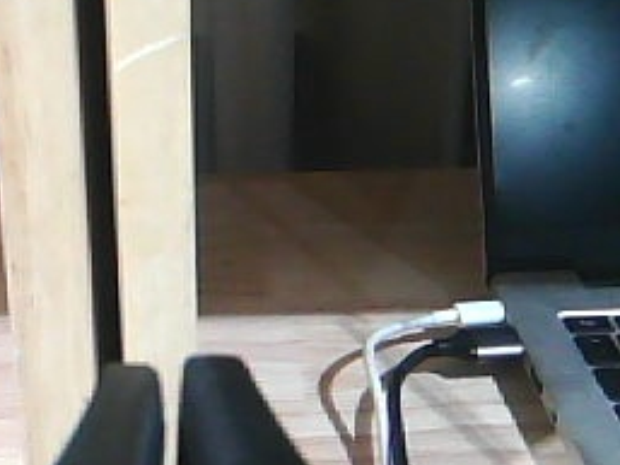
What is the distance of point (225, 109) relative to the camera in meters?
0.638

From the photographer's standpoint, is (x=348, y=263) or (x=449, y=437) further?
(x=348, y=263)

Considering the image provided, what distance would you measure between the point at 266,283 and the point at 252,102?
16.6 cm

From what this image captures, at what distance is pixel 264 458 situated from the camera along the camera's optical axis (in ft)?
0.319

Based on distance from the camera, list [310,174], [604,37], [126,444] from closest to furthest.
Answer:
[126,444] < [604,37] < [310,174]

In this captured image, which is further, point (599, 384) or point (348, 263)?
point (348, 263)

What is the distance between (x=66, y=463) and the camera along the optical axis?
0.095 metres

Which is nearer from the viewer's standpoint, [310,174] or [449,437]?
[449,437]

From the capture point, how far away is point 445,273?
509 millimetres

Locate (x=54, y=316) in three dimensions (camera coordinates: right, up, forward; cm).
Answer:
(-5.2, -1.8, 24.2)

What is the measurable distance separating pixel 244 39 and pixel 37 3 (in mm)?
410

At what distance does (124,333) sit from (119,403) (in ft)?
0.463

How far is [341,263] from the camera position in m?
0.515

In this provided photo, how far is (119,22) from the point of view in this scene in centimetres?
21.9

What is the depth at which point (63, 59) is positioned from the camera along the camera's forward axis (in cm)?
22.2

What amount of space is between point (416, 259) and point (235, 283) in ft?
0.260

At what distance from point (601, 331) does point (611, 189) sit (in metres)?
0.065

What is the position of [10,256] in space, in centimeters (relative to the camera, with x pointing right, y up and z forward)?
(-6.0, -0.5, 23.5)

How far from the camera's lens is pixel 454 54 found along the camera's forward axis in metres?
0.644

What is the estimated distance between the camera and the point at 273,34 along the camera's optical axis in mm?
623

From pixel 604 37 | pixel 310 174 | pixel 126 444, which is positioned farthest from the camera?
pixel 310 174

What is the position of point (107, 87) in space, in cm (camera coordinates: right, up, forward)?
(-3.8, 2.7, 22.4)
